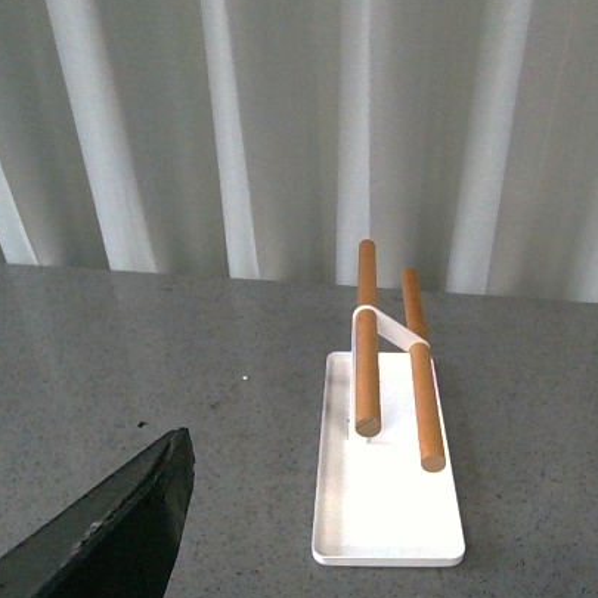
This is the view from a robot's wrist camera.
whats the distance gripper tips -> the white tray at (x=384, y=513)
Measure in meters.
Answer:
0.36 meters.
